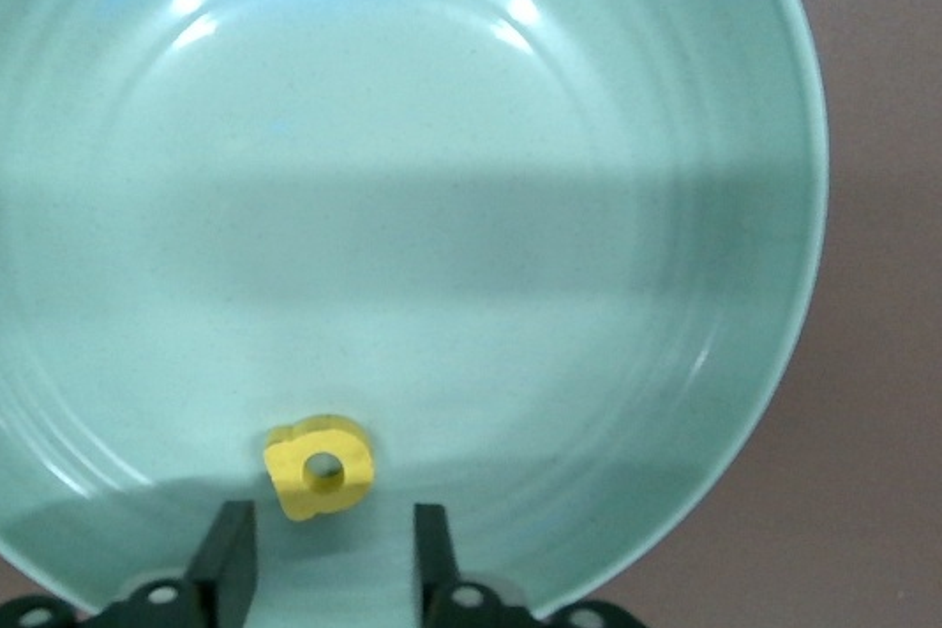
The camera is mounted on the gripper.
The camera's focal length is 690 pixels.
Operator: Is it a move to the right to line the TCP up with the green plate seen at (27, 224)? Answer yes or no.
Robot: no
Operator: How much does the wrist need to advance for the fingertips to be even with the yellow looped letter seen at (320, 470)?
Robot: 1.1cm
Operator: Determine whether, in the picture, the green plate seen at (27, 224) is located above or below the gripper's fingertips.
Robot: above
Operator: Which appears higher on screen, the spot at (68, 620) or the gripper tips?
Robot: the gripper tips
